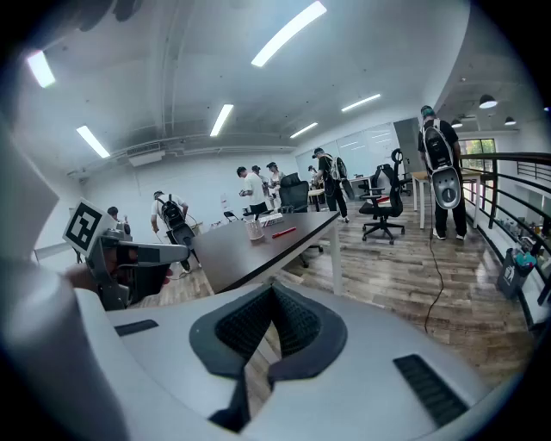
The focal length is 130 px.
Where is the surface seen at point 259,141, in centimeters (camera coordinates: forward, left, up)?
(454.6, 54.3, 292.6)

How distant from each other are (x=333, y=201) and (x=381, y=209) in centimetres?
102.0

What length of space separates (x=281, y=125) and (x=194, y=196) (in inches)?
168.01

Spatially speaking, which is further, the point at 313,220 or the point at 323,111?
the point at 323,111

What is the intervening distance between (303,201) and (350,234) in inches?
39.86

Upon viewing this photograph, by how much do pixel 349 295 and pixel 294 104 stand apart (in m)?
5.09

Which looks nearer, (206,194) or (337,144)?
(206,194)

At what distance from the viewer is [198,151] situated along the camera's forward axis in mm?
3370

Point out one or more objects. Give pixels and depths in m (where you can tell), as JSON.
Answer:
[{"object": "railing", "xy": [516, 215]}, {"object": "pen holder", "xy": [254, 230], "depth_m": 0.703}]

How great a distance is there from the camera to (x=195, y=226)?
3.10 m

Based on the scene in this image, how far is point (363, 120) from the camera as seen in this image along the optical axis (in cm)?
323.2

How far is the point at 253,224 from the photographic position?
699 millimetres

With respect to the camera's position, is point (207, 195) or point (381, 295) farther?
point (207, 195)

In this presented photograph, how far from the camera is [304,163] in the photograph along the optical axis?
5.55m

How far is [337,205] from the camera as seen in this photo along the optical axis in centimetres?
252.4

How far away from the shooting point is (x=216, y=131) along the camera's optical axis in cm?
278.8

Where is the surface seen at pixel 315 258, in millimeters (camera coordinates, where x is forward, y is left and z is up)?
(1630, -549, -535)

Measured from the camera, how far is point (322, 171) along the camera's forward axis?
2239 millimetres
